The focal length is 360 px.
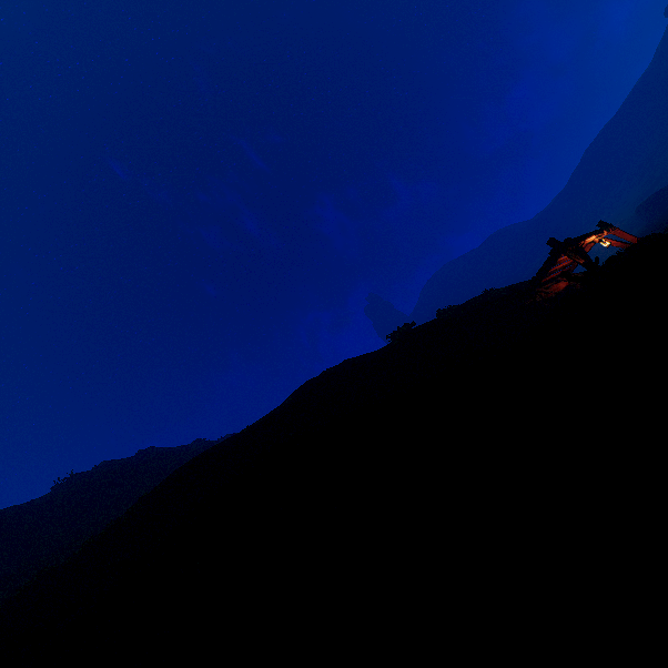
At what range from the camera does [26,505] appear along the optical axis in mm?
26613

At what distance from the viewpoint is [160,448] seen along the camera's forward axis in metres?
34.4

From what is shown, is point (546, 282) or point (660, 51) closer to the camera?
point (546, 282)

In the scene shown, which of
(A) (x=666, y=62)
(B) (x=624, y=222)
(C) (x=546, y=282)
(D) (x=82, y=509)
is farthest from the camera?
(A) (x=666, y=62)

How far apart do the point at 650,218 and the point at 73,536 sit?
2799 inches

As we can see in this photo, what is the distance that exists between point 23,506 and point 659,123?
12057cm

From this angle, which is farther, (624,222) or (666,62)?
(666,62)

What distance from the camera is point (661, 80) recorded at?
2993 inches

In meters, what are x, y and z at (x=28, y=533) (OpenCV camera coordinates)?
(-20.10, 13.11, 23.66)

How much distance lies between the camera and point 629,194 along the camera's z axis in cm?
7371

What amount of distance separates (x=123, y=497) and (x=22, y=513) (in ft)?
22.4

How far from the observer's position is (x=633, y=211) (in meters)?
60.6

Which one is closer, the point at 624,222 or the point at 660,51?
the point at 624,222

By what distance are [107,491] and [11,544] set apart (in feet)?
18.4

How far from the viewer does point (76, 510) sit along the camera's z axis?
25.2 m

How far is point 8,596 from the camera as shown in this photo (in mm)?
13468

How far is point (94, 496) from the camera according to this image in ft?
87.4

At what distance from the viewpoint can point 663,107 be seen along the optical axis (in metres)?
75.6

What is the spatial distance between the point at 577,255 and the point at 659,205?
52.3 m

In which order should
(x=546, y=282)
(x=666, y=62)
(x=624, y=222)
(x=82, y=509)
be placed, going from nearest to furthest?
1. (x=546, y=282)
2. (x=82, y=509)
3. (x=624, y=222)
4. (x=666, y=62)

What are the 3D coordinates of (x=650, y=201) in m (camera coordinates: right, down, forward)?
(42.91, -17.94, 47.46)

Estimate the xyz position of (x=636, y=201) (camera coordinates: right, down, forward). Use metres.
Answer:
(55.25, -24.21, 64.05)

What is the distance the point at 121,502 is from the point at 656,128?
11576 centimetres
